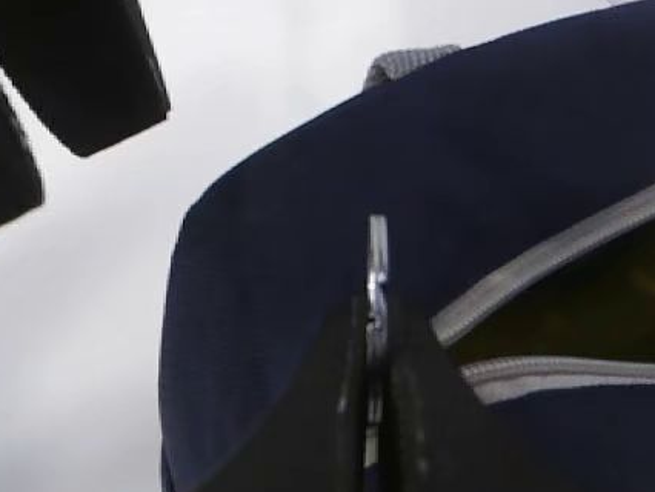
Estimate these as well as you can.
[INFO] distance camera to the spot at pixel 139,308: 0.375 meters.
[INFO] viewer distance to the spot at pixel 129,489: 0.330 meters.
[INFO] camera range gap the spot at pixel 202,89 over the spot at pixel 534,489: 0.421 meters.
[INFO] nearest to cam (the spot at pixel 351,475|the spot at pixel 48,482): The spot at pixel 351,475.
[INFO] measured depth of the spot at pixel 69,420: 0.347 meters.
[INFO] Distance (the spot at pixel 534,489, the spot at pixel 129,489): 0.289 meters.
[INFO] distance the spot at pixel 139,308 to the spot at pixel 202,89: 0.175 meters.
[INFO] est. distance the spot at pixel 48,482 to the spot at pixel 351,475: 0.292 meters.
